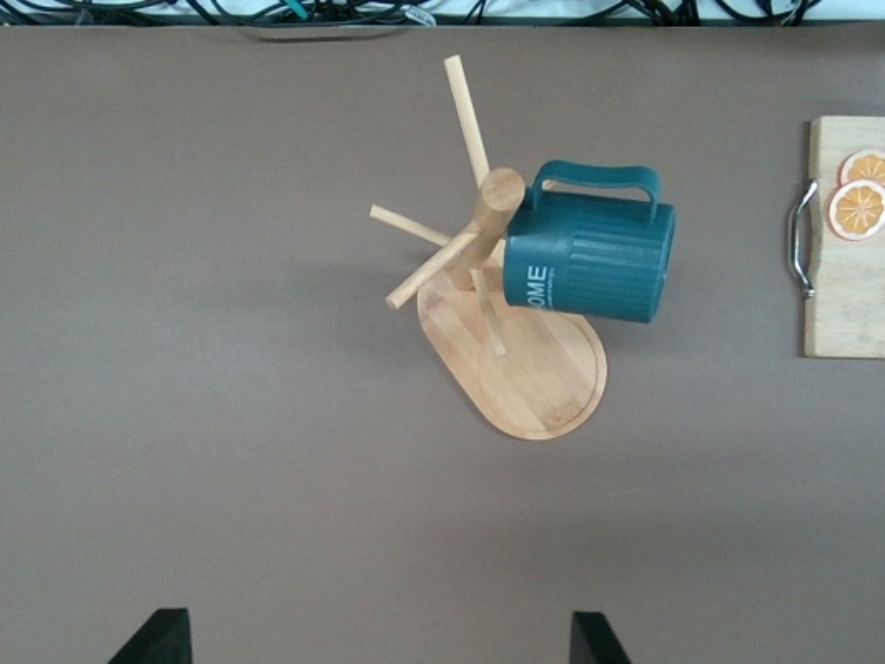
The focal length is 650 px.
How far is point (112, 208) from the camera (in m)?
0.634
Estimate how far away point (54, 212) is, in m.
0.632
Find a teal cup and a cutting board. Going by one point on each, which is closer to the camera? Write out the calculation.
Teal cup: pixel (584, 253), depth ≈ 39.5 cm
Cutting board: pixel (879, 303), depth ≈ 63.7 cm
Compare the depths: 39.5 < 63.7
Answer: teal cup
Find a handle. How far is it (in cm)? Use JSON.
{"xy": [642, 173], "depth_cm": 37.4}
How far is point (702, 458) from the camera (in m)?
0.653
